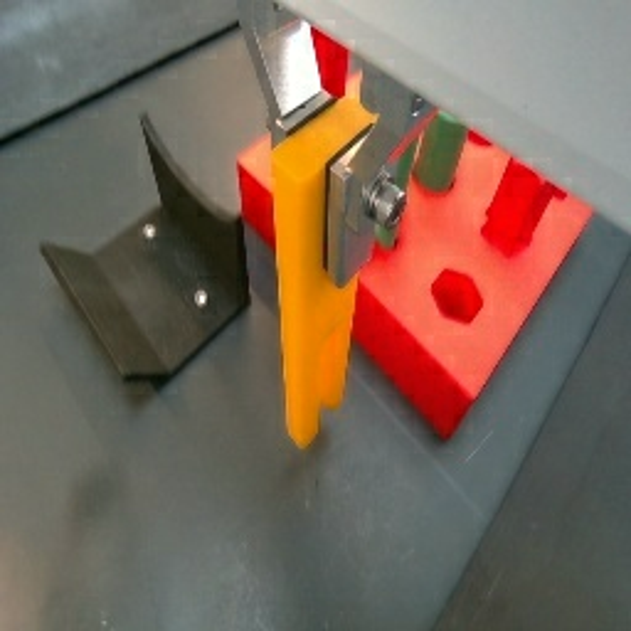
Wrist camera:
- estimated depth of pixel (403, 65): 7.7 centimetres
- distance pixel (403, 65) to pixel (294, 218): 6.3 centimetres
- greater camera distance (pixel (183, 400), pixel (267, 163)): Pixel (267, 163)
- pixel (144, 166) / pixel (267, 163) distance: 15.0 centimetres
- pixel (324, 188) depth estimate: 13.2 centimetres
- pixel (144, 166) compared to pixel (329, 366), nearer: Pixel (329, 366)
